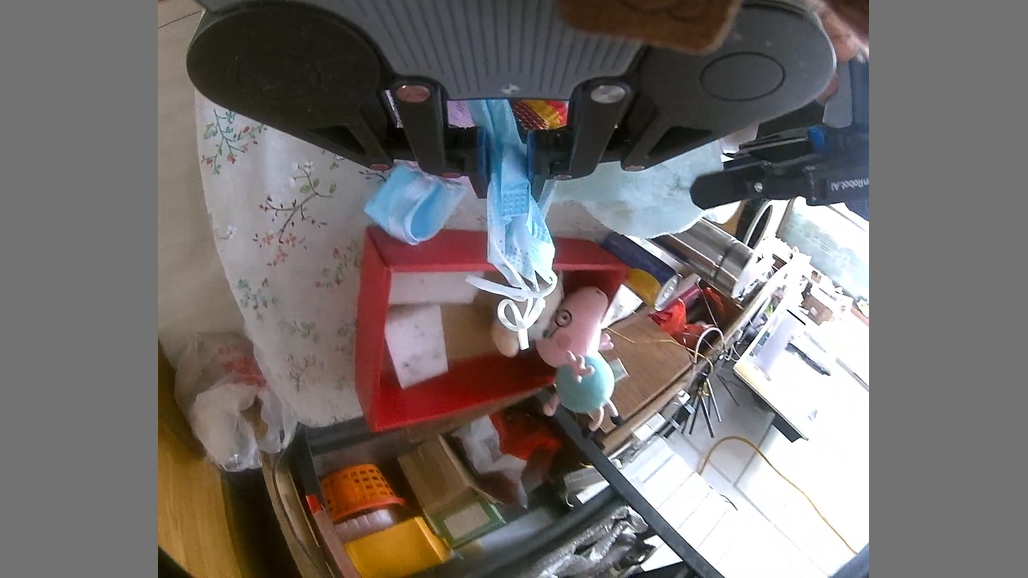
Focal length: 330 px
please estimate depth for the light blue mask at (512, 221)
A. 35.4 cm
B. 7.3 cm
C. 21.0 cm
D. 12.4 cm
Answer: D
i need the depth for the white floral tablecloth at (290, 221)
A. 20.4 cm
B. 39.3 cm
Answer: A
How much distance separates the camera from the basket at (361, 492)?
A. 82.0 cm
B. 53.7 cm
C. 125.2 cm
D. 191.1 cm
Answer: B
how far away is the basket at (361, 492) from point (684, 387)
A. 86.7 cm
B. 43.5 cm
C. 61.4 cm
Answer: A
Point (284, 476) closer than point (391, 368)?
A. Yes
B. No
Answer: B
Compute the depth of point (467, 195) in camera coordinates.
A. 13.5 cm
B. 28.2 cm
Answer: B
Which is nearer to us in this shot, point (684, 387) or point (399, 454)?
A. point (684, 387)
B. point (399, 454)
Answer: B
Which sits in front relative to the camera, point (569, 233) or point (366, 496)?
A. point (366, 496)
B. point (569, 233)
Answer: B
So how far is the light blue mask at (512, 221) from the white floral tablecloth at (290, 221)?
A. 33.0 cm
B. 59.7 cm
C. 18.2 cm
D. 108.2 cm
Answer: C
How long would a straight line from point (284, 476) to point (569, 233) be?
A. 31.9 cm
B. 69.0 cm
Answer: B
